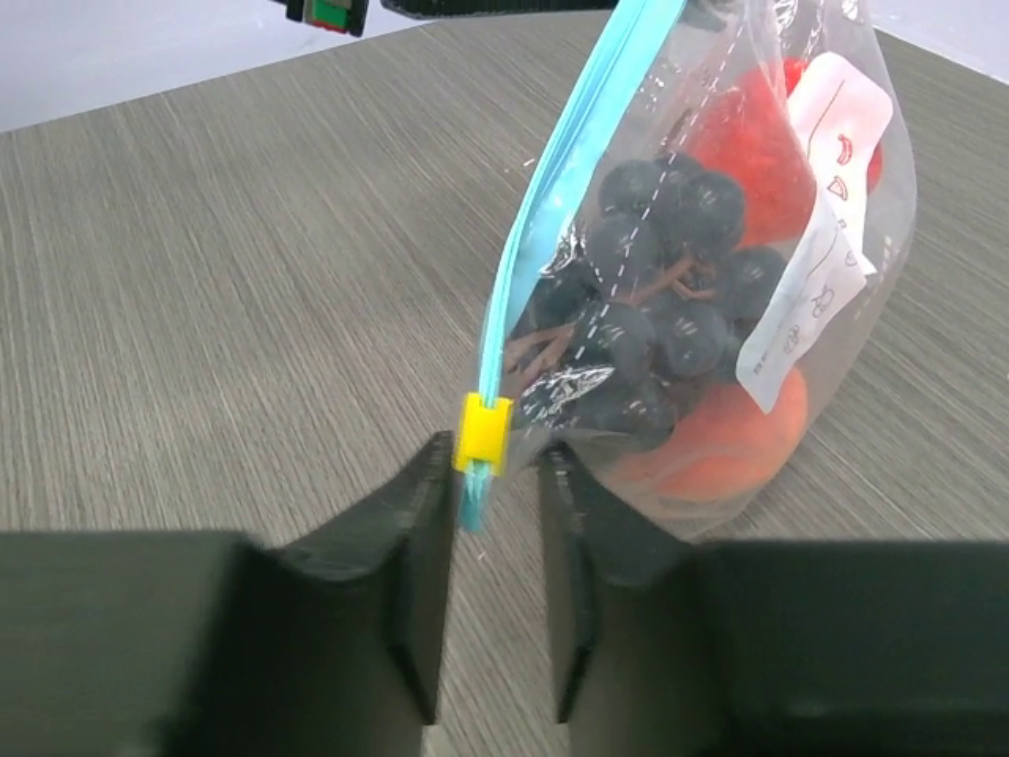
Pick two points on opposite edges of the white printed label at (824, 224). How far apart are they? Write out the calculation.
Actual span ~ 8.9 cm
Edge pixels: (798, 359), (855, 68)
Apparent span = sqrt((855 - 798)**2 + (359 - 68)**2) = 297 px
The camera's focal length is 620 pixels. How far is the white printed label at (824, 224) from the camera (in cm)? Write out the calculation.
Distance = focal length * actual span / apparent span = 620 * 8.9 / 297 = 18.6 cm
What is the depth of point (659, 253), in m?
0.143
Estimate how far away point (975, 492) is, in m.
0.255
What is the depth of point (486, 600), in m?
0.232
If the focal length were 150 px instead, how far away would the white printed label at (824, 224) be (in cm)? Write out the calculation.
Distance = focal length * actual span / apparent span = 150 * 8.9 / 297 = 4.5 cm
